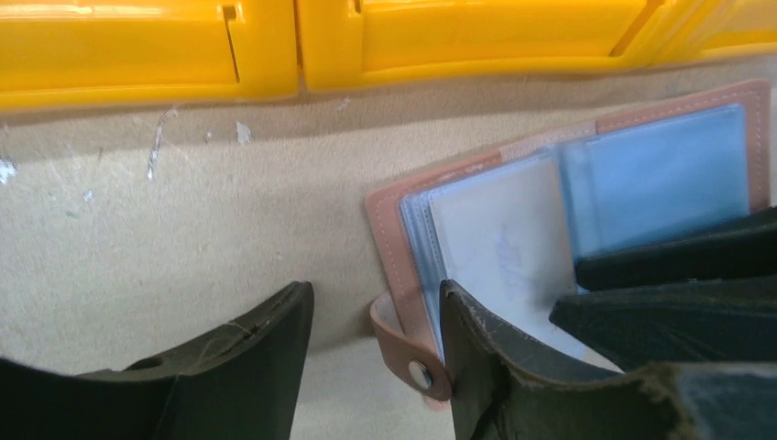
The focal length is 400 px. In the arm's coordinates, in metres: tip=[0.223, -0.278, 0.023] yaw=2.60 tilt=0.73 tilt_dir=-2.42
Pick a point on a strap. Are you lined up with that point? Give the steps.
Strap: at (411, 361)
Where the gripper would land if it went straight down: (368, 282)
Gap right in the picture ~ 0.008 m
Gap up in the picture ~ -0.019 m
Picture right, in the arm's axes = (cos(yaw), sin(yaw)) = (cos(2.60), sin(2.60)) = (-0.857, 0.516)
Picture up, in the arm's axes = (-sin(yaw), cos(yaw)) = (-0.516, -0.857)
Move = gap right * picture right + gap up * picture up = 0.008 * (-0.857, 0.516) + (-0.019) * (-0.516, -0.857) = (0.003, 0.020) m
Target = tip + move = (0.223, -0.278) + (0.003, 0.020) = (0.226, -0.258) m
Distance to move = sqrt(0.003**2 + 0.020**2) = 0.02022 m
Lined up (within 0.02 m)? 0.02022 >= 0.02, so no
